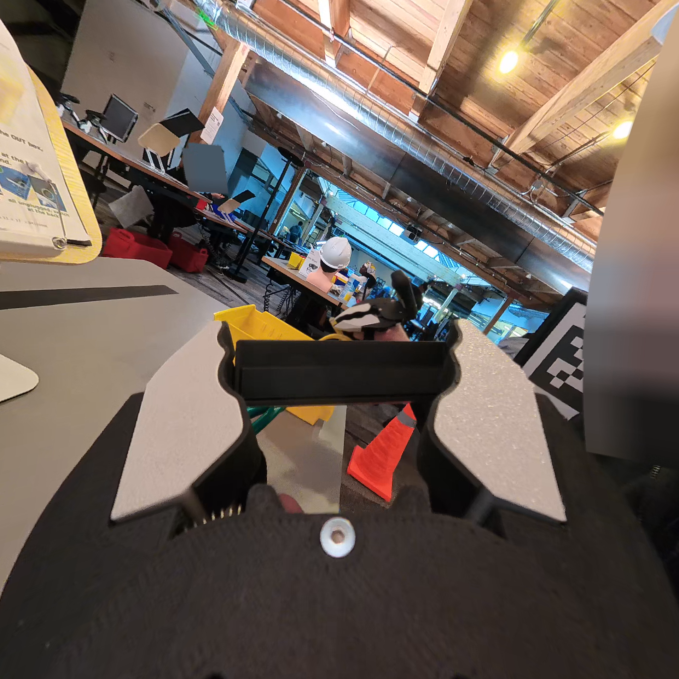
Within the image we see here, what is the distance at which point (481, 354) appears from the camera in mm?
99

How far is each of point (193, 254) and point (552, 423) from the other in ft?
12.389

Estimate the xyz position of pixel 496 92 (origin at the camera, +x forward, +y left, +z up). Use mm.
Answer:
(3129, -1726, 2713)

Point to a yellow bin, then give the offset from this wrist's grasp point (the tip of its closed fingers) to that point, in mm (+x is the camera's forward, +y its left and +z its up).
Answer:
(264, 327), offset (596, 194, 21)

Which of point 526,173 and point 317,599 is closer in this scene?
point 317,599

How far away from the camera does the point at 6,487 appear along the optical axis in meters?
0.244

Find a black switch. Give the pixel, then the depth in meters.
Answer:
[340, 367], 0.118 meters

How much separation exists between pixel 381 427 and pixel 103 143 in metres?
2.855

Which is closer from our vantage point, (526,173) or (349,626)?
(349,626)

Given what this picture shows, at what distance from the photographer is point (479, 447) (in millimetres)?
68

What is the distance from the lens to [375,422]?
2503 mm

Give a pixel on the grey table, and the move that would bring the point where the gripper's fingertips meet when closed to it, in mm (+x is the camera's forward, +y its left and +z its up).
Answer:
(73,352), offset (273, 388, -30)

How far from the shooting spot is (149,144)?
2261 millimetres

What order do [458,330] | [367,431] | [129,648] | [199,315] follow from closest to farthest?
[129,648] < [458,330] < [199,315] < [367,431]

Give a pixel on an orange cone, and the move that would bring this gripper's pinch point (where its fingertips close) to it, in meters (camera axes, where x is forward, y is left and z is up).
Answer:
(386, 452), offset (1.513, -0.270, -0.665)

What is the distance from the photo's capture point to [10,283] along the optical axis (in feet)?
1.552

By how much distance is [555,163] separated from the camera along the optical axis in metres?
3.550

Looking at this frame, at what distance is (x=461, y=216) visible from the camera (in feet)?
13.862

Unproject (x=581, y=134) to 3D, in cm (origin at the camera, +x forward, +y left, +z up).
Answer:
(301.8, -256.8, 217.1)

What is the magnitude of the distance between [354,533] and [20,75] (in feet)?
1.746

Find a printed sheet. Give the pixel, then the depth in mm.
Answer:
(33, 191), 293 mm

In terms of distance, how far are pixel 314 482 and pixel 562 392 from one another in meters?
0.558
